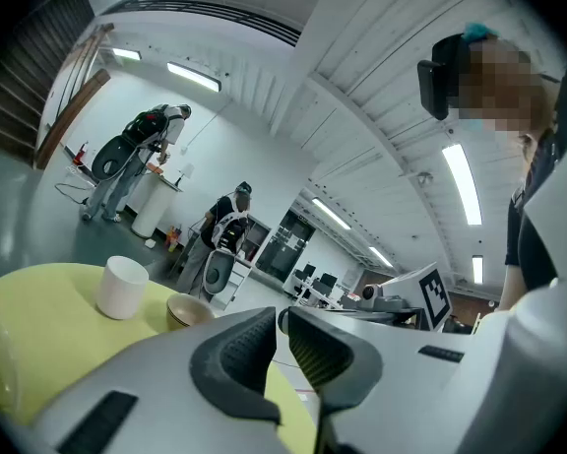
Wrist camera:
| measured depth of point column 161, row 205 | 1.4m |
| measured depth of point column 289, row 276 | 4.2m |
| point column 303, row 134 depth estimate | 2.2m |
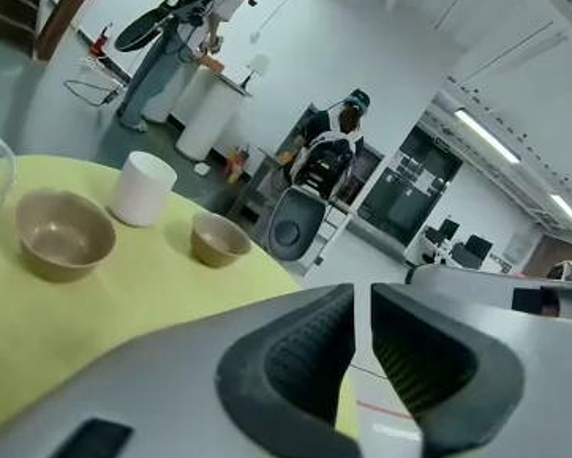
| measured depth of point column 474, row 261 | 2.5m |
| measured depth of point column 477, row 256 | 2.5m |
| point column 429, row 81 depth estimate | 1.7m |
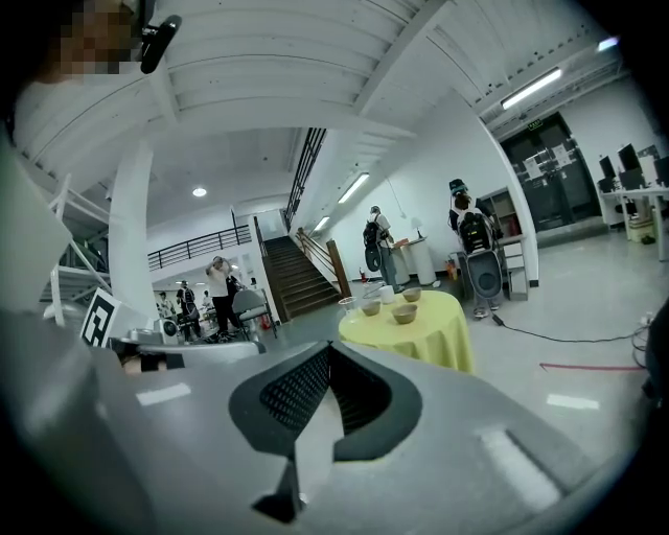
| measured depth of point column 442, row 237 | 2.2m |
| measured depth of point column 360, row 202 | 3.8m |
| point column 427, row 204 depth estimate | 2.3m |
